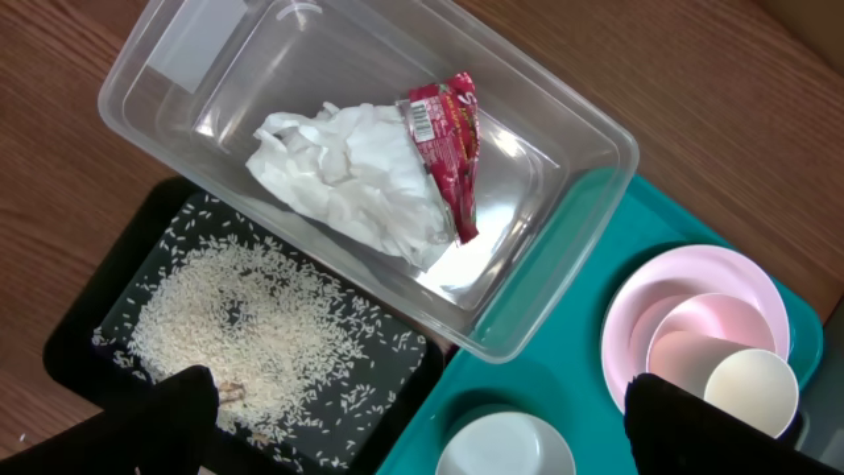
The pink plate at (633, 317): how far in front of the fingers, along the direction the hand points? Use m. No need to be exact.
approximately 0.26 meters
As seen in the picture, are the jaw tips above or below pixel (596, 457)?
above
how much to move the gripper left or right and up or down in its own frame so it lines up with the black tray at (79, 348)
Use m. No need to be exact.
0.29 meters left, 0.17 meters down
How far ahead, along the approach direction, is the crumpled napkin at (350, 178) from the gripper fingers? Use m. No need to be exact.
approximately 0.26 meters
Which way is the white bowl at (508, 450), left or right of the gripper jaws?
right
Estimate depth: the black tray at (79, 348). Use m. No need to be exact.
approximately 0.36 meters
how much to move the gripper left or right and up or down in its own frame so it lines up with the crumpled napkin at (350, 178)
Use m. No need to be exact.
0.06 meters left, 0.04 meters down
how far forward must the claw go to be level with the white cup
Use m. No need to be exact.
approximately 0.17 meters
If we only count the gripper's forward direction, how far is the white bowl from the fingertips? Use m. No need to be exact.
approximately 0.20 meters
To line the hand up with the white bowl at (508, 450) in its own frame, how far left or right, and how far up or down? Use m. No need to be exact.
0.08 meters right, 0.28 meters down
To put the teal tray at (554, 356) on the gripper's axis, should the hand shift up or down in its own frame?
down
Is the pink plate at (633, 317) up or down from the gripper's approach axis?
down
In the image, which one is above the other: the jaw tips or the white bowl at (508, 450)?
the jaw tips
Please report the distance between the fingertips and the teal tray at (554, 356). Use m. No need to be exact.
approximately 0.34 meters
